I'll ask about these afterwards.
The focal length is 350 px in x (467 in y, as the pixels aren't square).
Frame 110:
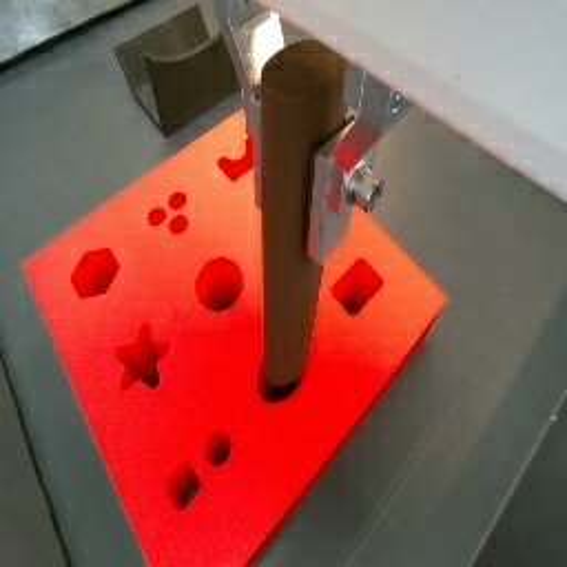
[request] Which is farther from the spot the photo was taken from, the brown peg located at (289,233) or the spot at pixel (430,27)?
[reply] That would be the brown peg located at (289,233).
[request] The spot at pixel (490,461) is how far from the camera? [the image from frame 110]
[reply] Somewhere near 9.9 inches.
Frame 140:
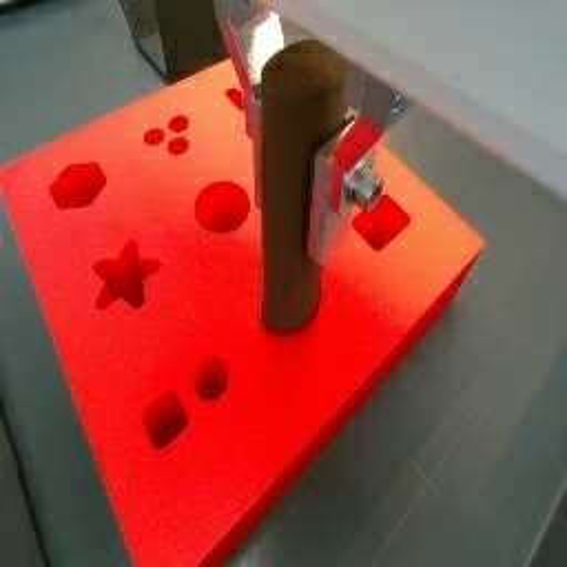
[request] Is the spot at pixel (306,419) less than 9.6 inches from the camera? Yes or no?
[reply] yes
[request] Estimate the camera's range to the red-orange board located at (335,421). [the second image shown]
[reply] The camera is 7.0 inches from the red-orange board located at (335,421).
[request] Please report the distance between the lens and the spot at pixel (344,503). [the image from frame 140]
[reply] Around 7.5 inches.
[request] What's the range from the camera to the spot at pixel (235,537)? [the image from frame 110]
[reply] Estimated at 7.4 inches.
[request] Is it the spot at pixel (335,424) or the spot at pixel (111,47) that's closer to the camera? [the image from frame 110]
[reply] Pretty sure it's the spot at pixel (335,424).
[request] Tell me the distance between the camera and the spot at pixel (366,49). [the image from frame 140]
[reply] 3.1 inches.
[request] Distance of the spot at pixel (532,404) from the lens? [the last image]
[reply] Maybe 8.7 inches.
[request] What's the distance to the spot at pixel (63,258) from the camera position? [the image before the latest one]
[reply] 10.4 inches from the camera.
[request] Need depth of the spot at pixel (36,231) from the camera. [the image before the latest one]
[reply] Looks like 13.4 inches.
